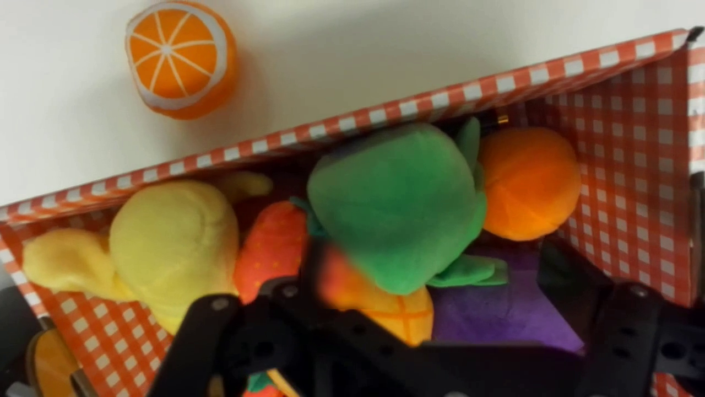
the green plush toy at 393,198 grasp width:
2.2 inches
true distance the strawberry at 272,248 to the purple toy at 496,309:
4.1 inches
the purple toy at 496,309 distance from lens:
7.3 inches
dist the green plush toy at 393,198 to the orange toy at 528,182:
3.0 inches
